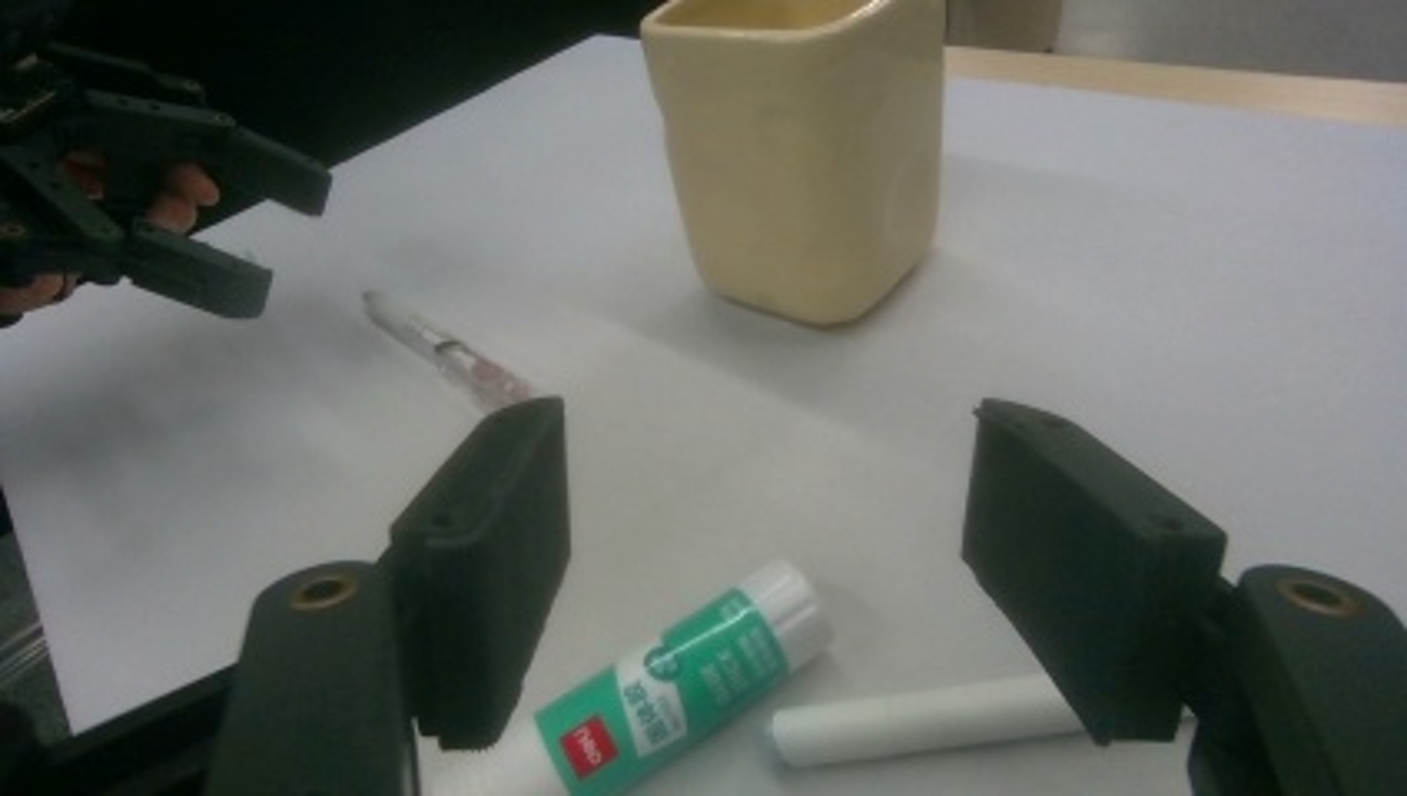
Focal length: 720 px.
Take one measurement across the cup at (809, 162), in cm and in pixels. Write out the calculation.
Actual size ≈ 10.0 cm
Edges: (668, 162), (940, 162)
Apparent size = 940 - 668 = 272 px
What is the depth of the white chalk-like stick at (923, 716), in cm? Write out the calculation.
Actual size ≈ 1.2 cm
Edges: (920, 695), (928, 751)
Apparent size = sqrt((928 - 920)^2 + (751 - 695)^2) = 57 px
Distance = focal length * actual size / apparent size = 720 * 1.2 / 57 = 15.2 cm
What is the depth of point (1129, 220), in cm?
29.6
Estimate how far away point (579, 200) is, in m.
0.396
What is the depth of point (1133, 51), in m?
1.831
